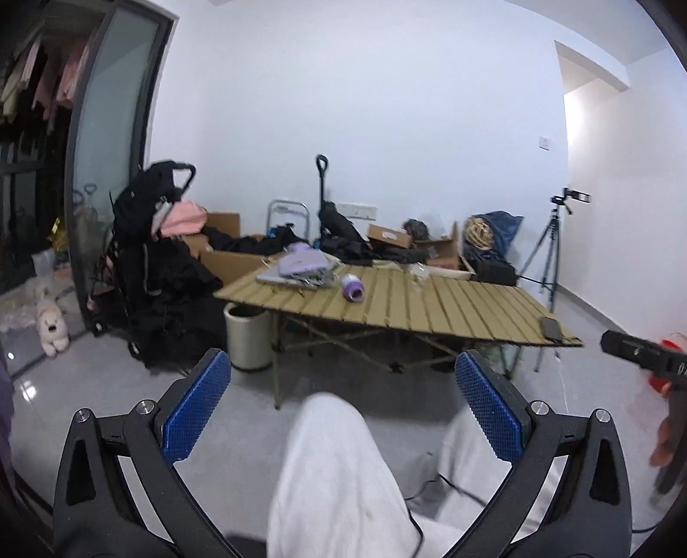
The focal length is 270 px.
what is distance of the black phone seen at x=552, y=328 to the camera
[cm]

62.7 cm

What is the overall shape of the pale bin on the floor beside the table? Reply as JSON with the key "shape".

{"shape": "cylindrical"}

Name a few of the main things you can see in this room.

Slatted table, tripod, cardboard boxes, bin, plush toy

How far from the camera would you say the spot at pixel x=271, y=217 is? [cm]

173.2 cm

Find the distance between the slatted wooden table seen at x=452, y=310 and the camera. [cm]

76.8 cm

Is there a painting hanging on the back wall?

No, there isn't

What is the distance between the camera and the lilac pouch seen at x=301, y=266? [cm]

89.4 cm

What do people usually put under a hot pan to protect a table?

A trivet or heatproof mat

